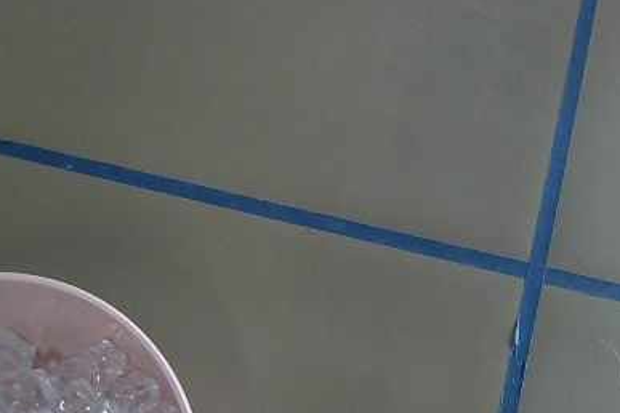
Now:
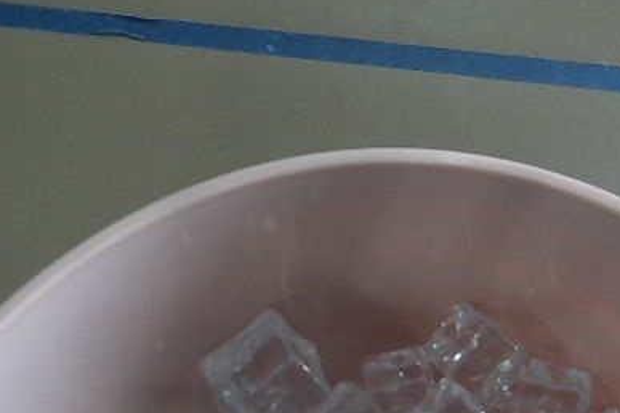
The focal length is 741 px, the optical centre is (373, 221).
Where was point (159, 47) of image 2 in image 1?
[7, 158]
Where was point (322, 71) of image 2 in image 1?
[97, 184]
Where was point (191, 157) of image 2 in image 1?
[13, 227]
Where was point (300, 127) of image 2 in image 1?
[77, 216]
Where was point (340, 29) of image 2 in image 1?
[113, 159]
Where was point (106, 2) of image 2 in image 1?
out of view
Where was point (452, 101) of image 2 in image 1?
[167, 211]
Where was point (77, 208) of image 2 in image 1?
out of view
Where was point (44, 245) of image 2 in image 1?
out of view
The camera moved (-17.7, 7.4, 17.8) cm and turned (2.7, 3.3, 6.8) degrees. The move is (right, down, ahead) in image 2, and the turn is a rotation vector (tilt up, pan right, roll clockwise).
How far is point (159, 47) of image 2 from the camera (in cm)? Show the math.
Match in image 1: (7, 158)
Lens distortion: small
Without the rotation = (7, 158) rotated by (-2.7, -3.3, -6.8) degrees = (-50, 239)
Shift in x = -50 − 159 = -209 px
Pixels from centre = -50 − 373 = -423 px
Depth = (focal length × move right − pixels from centre × move ahead) ÷ shift = (741 × (-17.7) − (-423) × 17.8) ÷ (-209) = (-13115.7 − (-7529.4)) ÷ (-209) = -5586.3 ÷ (-209) = 26.7 cm
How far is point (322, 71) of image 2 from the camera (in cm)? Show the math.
Match in image 1: (97, 184)
Lens distortion: small
Without the rotation = (97, 184) rotated by (-2.7, -3.3, -6.8) degrees = (47, 255)
Shift in x = 47 − 322 = -275 px
Pixels from centre = 47 − 373 = -326 px
Depth = (focal length × move right − pixels from centre × move ahead) ÷ shift = (741 × (-17.7) − (-326) × 17.8) ÷ (-275) = (-13115.7 − (-5802.8)) ÷ (-275) = -7312.9 ÷ (-275) = 26.6 cm
